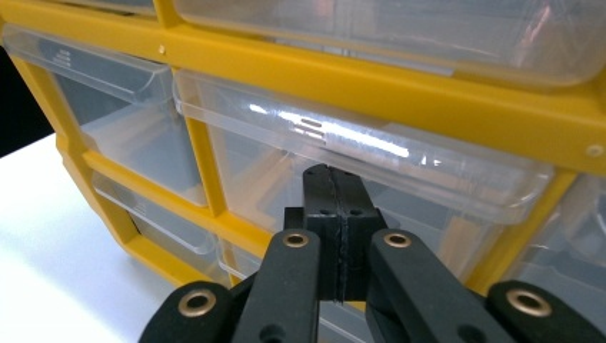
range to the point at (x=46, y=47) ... 14.3 cm
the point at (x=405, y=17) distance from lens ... 7.1 cm
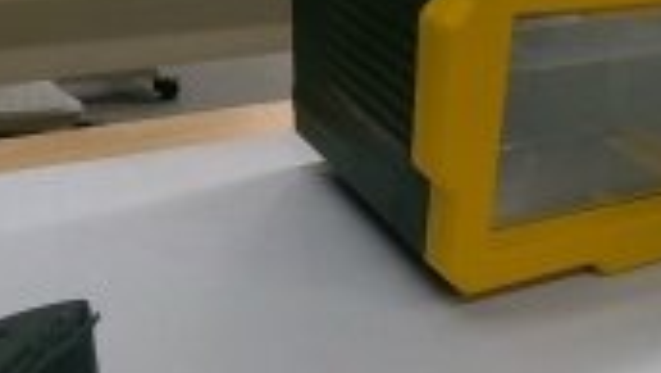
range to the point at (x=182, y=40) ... 141.4 cm
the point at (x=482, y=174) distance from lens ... 27.8 cm
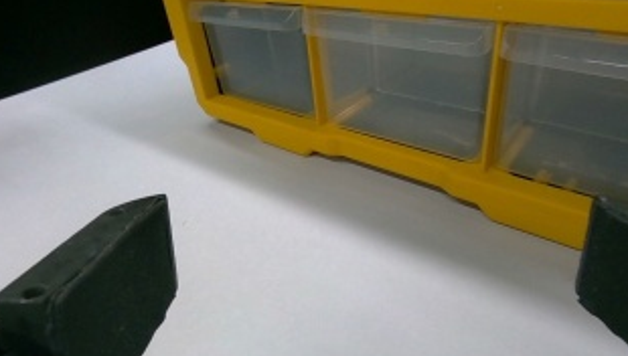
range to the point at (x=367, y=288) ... 21.2 cm
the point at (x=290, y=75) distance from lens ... 31.2 cm
